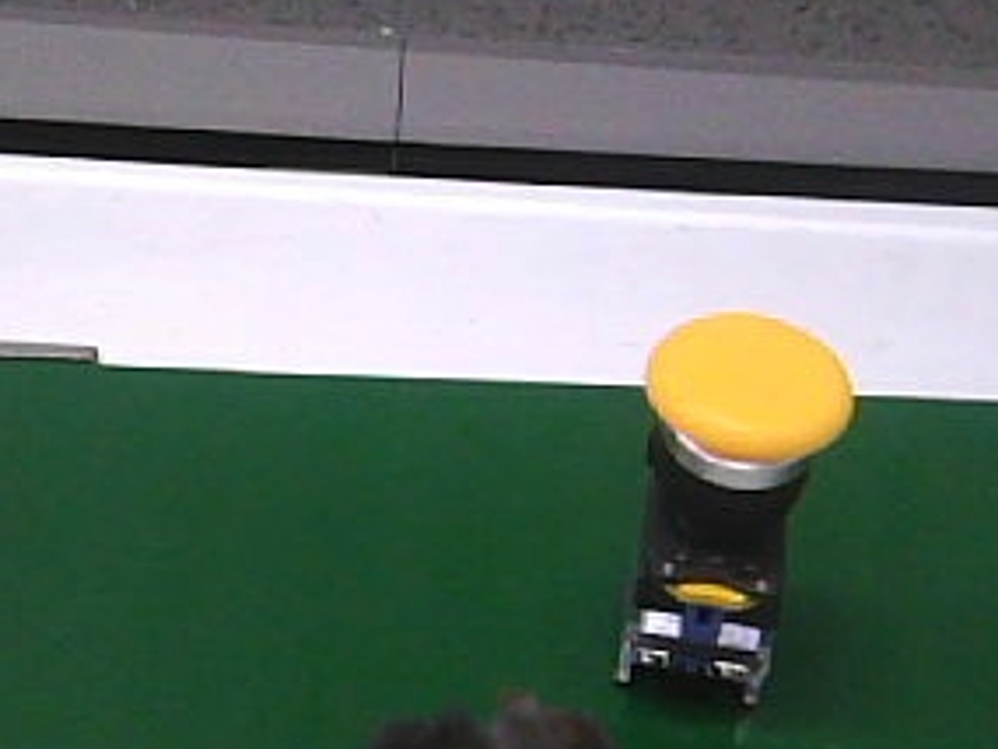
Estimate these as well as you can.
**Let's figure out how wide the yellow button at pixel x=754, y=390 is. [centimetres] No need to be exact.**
4

